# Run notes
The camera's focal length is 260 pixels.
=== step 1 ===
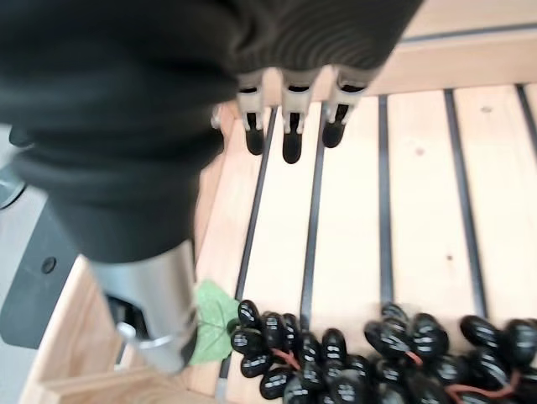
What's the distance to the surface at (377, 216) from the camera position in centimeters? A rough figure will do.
Estimated at 26 cm.

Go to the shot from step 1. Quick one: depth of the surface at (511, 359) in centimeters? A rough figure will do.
Maybe 16 cm.

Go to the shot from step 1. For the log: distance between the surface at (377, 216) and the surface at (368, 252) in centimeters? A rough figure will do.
Roughly 4 cm in a straight line.

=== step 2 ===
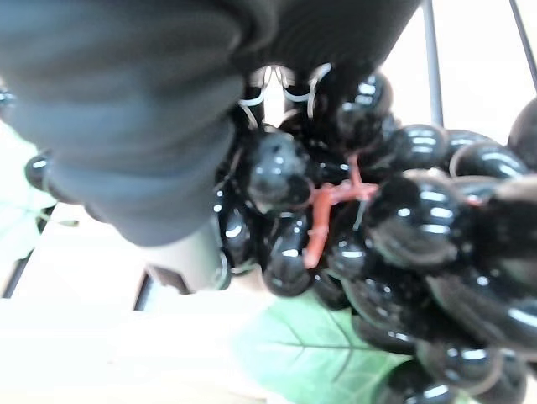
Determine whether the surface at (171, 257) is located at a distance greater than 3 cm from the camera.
yes

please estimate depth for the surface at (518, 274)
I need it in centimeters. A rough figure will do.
Estimated at 6 cm.

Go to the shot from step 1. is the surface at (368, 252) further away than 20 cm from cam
yes

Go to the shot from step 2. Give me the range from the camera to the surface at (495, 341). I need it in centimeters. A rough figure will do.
7 cm, roughly.

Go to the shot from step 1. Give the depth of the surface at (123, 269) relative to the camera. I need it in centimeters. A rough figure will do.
I'd say 7 cm.

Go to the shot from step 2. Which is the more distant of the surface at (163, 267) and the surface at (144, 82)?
My answer is the surface at (163, 267).

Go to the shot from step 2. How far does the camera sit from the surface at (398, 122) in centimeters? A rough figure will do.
Its depth is about 10 cm.

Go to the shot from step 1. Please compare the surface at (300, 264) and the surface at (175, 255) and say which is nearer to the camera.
The nearer one is the surface at (175, 255).

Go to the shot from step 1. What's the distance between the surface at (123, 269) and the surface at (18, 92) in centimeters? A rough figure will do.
4 cm or so.

